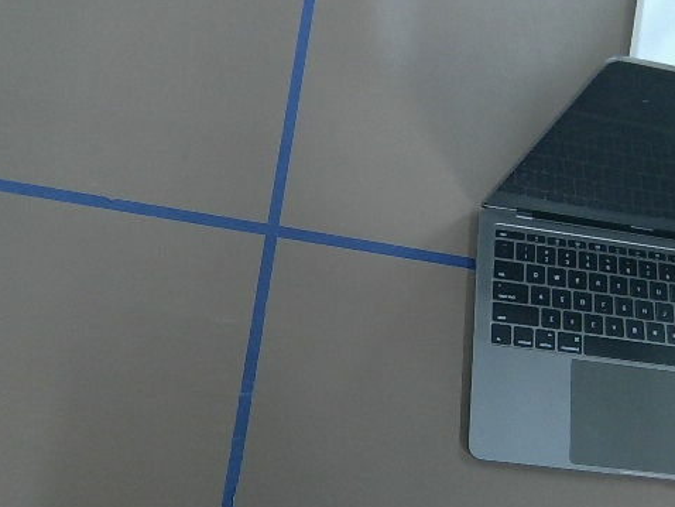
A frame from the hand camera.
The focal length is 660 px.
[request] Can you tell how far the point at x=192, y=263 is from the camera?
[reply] 52.7 centimeters
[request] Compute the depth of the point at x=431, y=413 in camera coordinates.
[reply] 52.4 centimeters
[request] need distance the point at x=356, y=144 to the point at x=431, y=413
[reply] 23.6 centimeters
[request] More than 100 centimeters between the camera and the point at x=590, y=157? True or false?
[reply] False
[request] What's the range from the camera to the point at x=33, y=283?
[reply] 50.4 centimeters
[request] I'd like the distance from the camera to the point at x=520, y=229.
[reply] 57.0 centimeters
